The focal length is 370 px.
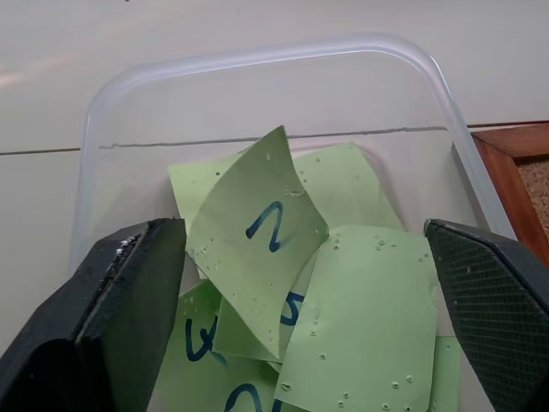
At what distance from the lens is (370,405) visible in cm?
11.7

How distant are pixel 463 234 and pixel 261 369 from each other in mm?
82

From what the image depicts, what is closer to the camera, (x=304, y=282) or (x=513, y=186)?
(x=304, y=282)

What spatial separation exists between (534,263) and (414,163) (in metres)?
0.113

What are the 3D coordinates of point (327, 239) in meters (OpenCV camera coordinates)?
(0.022, 0.014, 0.151)

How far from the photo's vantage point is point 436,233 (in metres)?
0.097

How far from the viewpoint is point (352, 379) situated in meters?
0.121

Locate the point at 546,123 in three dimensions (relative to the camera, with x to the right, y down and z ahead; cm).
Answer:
(13.9, -4.2, 18.7)

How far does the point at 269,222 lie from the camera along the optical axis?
13.2 centimetres

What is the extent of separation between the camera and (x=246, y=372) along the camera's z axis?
0.127 meters

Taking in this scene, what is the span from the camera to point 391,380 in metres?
0.120

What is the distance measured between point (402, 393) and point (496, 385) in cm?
5.4

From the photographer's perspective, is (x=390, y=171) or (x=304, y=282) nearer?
(x=304, y=282)

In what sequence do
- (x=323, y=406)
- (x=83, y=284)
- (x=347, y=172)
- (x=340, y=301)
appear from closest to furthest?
(x=83, y=284)
(x=323, y=406)
(x=340, y=301)
(x=347, y=172)

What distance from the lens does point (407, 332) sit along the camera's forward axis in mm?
130

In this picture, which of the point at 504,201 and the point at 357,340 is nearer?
the point at 357,340

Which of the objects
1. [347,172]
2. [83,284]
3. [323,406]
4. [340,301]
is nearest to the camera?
[83,284]

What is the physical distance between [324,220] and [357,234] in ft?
0.052

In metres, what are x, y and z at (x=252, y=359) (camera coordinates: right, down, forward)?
(-0.008, 0.054, 0.128)

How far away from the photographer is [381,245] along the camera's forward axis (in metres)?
0.153

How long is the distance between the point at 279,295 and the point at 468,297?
7.0 centimetres

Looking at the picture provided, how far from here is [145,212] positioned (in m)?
0.168

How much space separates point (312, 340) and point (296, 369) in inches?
0.45
